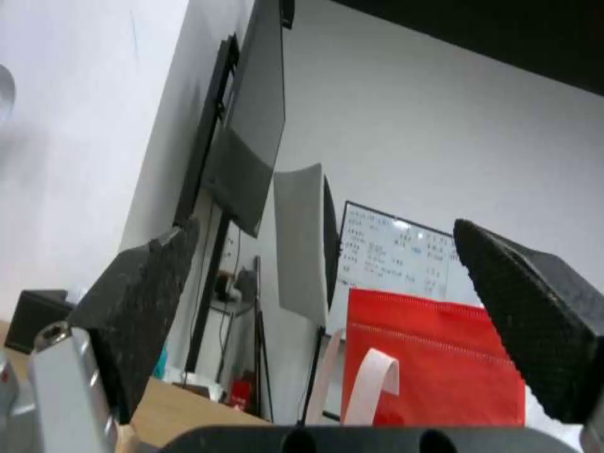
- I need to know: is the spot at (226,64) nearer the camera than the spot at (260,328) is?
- Yes
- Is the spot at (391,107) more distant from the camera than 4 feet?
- Yes
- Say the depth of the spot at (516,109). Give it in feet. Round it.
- The depth is 10 feet.
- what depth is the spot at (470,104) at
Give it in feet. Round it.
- Roughly 10 feet from the viewpoint.
